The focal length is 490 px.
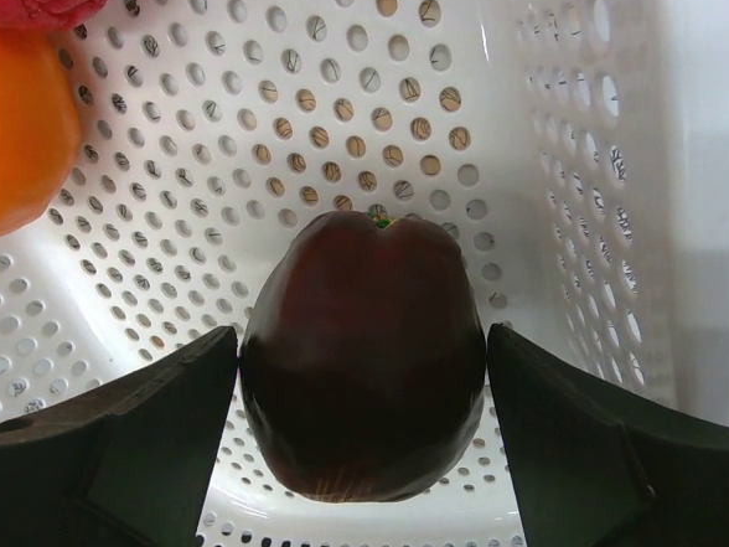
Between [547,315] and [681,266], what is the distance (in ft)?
0.343

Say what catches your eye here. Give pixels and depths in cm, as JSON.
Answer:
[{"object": "dark maroon plum", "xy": [365, 357], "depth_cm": 11.5}]

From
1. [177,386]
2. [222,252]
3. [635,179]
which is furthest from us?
[222,252]

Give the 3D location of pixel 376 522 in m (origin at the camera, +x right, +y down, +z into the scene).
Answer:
(0.006, 0.130, 0.252)

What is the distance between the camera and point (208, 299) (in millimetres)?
200

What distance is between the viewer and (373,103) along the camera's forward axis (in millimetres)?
148

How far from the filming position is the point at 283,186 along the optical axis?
17.1cm

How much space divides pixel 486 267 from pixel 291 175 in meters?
0.074

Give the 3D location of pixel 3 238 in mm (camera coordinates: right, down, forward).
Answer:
(-145, -14, 194)

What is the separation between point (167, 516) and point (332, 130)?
0.375 ft

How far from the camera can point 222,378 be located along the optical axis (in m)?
0.129

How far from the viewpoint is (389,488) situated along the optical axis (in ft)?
0.400

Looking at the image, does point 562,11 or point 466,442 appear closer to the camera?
point 562,11

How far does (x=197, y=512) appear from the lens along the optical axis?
0.112 meters

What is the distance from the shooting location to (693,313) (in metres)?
0.073

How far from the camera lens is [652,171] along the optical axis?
7.0 cm

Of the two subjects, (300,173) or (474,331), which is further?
(300,173)
